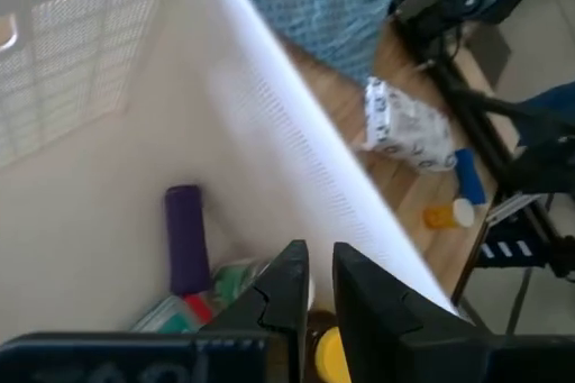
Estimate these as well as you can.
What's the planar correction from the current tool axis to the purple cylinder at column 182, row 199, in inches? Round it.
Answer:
5 in left; 3 in down.
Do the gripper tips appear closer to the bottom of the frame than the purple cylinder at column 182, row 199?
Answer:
Yes.
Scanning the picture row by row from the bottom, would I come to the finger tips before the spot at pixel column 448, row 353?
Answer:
No.
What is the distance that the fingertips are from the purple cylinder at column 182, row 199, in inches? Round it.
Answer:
11 in.
